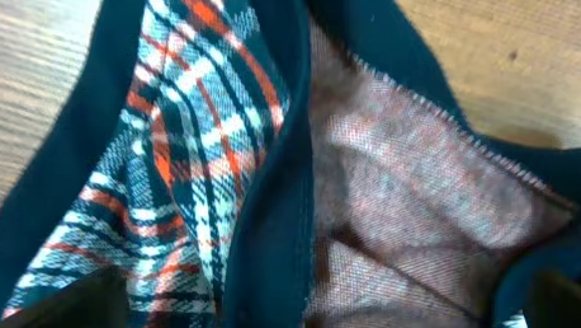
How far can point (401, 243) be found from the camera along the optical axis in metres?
0.153

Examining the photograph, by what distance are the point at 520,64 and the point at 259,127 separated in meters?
0.098

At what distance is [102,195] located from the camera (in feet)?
0.509

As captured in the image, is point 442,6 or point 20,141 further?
point 20,141

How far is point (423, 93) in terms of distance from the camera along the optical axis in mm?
144

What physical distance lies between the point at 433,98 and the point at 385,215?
4.6cm

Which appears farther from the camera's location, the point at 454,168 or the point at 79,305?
the point at 454,168

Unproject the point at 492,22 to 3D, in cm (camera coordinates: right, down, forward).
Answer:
(7.4, -5.2, 14.1)

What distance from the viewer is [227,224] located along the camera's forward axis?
0.150m

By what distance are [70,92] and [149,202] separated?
1.96 inches

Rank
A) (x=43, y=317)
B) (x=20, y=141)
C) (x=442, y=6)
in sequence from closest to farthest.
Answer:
(x=43, y=317) → (x=442, y=6) → (x=20, y=141)

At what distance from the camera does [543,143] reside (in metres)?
0.146

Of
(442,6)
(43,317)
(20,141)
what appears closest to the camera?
(43,317)

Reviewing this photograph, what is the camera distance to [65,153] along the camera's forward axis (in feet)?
0.512

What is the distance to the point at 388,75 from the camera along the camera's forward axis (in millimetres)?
146

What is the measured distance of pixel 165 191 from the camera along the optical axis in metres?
0.153

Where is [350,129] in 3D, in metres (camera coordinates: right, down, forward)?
(0.022, -0.013, 0.147)

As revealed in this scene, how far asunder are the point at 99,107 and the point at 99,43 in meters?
0.023

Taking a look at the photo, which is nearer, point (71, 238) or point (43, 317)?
point (43, 317)

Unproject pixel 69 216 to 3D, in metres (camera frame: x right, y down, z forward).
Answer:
(-0.079, 0.019, 0.156)

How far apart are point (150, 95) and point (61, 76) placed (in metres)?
0.035

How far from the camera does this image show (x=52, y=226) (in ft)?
0.513

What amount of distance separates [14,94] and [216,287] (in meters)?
0.103
